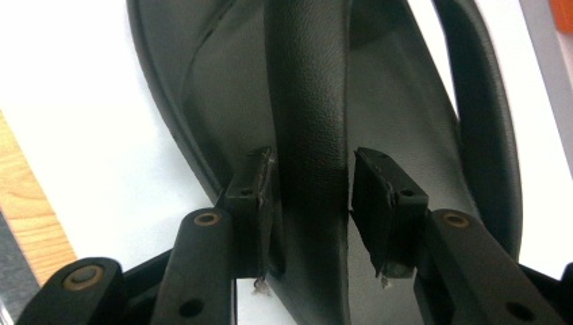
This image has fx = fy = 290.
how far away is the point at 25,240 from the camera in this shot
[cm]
13.8 centimetres or so.

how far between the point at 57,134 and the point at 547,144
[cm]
It comes to 24.7 centimetres.

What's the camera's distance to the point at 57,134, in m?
Roughly 0.135 metres.

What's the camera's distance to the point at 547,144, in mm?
Around 156 millimetres.

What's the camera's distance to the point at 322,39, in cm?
I'd estimate 8.1 centimetres.

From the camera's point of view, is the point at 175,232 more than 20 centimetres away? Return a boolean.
false

